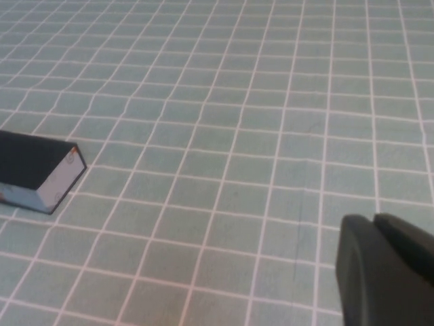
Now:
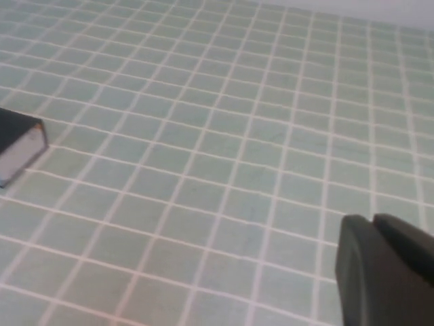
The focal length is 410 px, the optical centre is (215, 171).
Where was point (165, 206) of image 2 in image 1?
[209, 214]
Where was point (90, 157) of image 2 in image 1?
[128, 173]
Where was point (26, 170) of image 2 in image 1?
[69, 193]
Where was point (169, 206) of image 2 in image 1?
[212, 215]
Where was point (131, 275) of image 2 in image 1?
[186, 290]
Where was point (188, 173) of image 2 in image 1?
[227, 177]
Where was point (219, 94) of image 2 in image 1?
[247, 90]
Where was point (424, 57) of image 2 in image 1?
out of view
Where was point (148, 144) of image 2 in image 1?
[182, 152]
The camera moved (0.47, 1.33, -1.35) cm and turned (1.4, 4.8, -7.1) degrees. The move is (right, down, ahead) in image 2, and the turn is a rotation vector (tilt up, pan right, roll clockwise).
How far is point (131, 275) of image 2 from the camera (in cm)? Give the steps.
In image 1: (186, 290)
Lens distortion: small
With the camera's turn undone = (186, 290) rotated by (-1.4, -4.8, 7.1) degrees = (135, 296)
Disparity in y = 296 - 275 = 21 px
Pixels from centre = 296 - 171 = 125 px
Depth = (focal length * move down - pixels from centre * move ahead) / disparity = (410 * 1.33 - 125 * (-1.35)) / 21 = (545.3 - (-168.75)) / 21 = 714.05 / 21 = 34.0 cm
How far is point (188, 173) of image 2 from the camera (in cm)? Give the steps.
In image 1: (227, 177)
Lens distortion: small
With the camera's turn undone = (227, 177) rotated by (-1.4, -4.8, 7.1) degrees = (191, 186)
Disparity in y = 186 - 173 = 13 px
Pixels from centre = 186 - 171 = 15 px
Depth = (focal length * move down - pixels from centre * move ahead) / disparity = (410 * 1.33 - 15 * (-1.35)) / 13 = (545.3 - (-20.25)) / 13 = 565.55 / 13 = 43.5 cm
